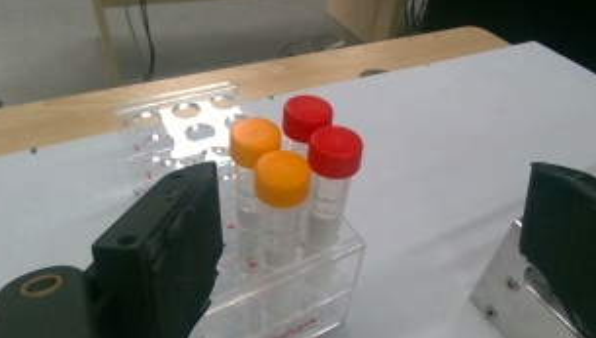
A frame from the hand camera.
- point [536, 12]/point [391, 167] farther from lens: Point [536, 12].
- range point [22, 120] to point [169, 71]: 1.460 meters.
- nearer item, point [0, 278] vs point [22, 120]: Point [0, 278].
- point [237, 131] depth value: 0.170 meters.
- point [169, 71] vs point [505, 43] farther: Point [169, 71].
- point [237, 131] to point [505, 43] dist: 0.560 meters.
